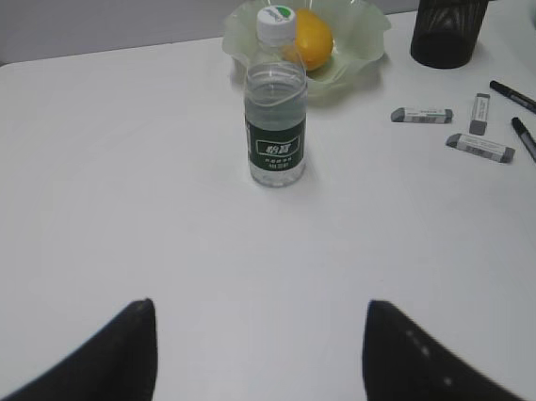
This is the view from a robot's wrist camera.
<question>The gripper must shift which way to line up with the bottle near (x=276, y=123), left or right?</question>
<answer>Right.</answer>
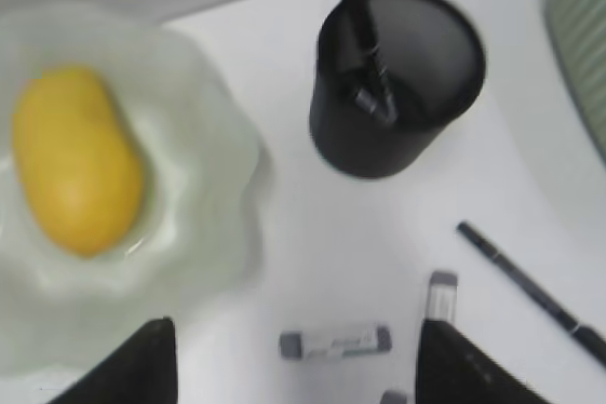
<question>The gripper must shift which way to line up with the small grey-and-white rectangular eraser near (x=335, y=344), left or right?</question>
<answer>Right.</answer>
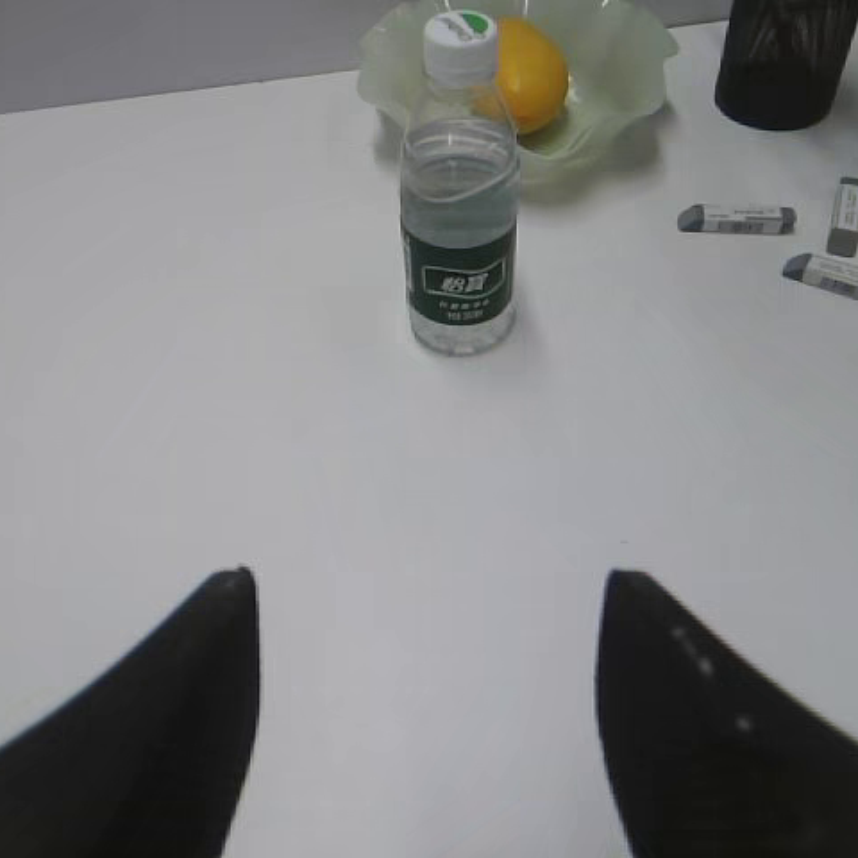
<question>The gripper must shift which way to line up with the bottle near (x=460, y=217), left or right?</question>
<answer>Right.</answer>
